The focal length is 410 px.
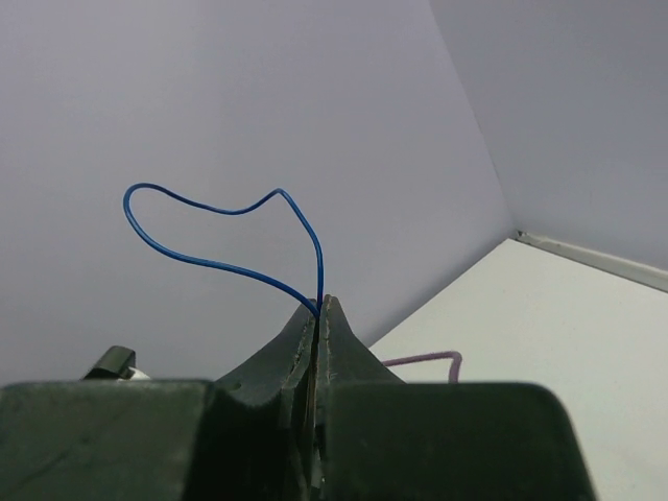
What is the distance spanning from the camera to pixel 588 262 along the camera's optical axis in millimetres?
771

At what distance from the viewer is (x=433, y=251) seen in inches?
34.85

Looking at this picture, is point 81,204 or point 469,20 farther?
point 469,20

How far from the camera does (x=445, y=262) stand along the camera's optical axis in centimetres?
90.6

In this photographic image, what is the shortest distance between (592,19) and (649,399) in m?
0.49

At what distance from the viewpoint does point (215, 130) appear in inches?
25.66

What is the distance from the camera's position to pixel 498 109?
2.490 feet

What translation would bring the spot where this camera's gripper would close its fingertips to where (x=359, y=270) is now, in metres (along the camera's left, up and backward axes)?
(-0.052, -0.016, -0.680)

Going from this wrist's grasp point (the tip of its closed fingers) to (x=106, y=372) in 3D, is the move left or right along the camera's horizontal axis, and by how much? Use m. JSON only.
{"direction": "left", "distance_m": 0.204}

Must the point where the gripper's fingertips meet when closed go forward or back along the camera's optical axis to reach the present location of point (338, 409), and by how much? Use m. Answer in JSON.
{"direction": "back", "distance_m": 0.117}

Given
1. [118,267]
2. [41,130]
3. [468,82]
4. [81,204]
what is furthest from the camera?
[468,82]

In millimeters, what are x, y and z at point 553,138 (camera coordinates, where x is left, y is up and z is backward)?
(-368, 195, -692)

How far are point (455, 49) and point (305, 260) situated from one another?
47.6cm

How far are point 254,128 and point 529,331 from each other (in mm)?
574

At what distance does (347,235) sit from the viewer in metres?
0.80

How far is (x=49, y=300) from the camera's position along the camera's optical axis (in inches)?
24.76

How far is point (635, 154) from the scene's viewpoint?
0.58 meters

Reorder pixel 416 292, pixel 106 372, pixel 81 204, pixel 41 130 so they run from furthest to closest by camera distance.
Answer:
1. pixel 416 292
2. pixel 81 204
3. pixel 41 130
4. pixel 106 372

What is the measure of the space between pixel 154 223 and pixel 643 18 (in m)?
0.70

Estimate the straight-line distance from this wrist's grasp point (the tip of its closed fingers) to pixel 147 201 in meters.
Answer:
0.58

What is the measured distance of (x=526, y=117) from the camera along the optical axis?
710 millimetres

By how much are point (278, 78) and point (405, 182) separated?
12.11 inches

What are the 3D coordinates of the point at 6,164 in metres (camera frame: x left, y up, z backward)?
(0.451, 0.122, -0.558)

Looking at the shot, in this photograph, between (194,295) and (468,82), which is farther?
(468,82)

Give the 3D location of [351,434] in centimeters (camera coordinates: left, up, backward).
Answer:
(-0.1, -1.4, -3.1)

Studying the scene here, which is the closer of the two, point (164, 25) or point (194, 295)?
point (164, 25)

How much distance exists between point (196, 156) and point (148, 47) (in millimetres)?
163
